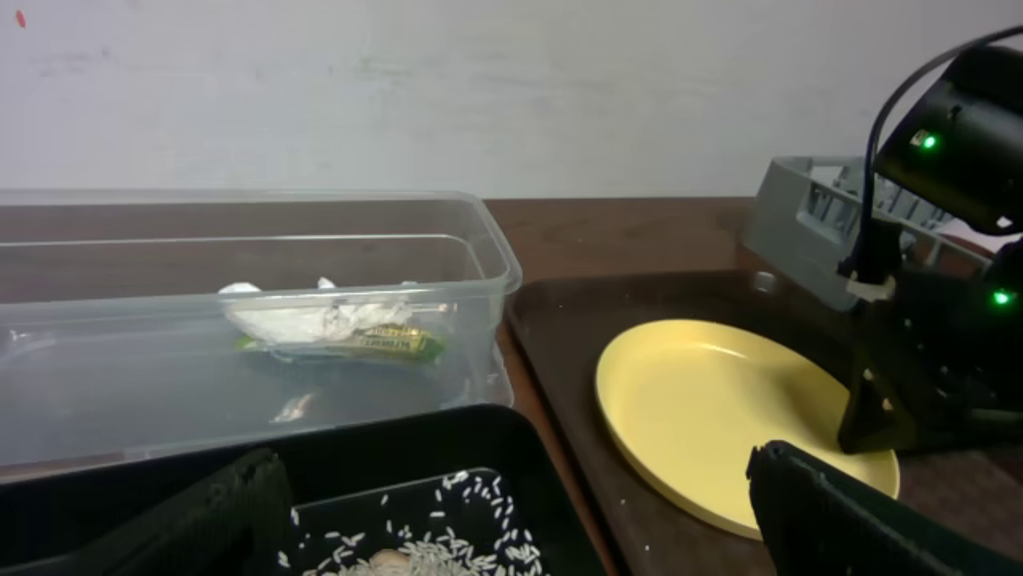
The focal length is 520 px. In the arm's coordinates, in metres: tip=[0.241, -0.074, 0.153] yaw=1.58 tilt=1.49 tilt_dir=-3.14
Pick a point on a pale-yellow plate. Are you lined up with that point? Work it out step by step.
Pale-yellow plate: at (708, 392)
Going straight down, the gripper lands: below the image
Offset right in the image ~ 0.159 m
Offset up in the image ~ 0.213 m
Image right, in the arm's axes = (cos(yaw), sin(yaw)) = (cos(1.58), sin(1.58)) = (-0.009, 1.000)
Image up, in the arm's axes = (-sin(yaw), cos(yaw)) = (-1.000, -0.009)
Move = offset right * image right + offset up * image up = 0.159 * (-0.009, 1.000) + 0.213 * (-1.000, -0.009) = (-0.214, 0.157) m
Target = tip + move = (0.241, -0.074) + (-0.214, 0.157) = (0.027, 0.083) m
Distance to move = sqrt((-0.214)**2 + 0.157**2) = 0.265 m
Lined up (within 0.02 m)? 0.265 >= 0.02, so no
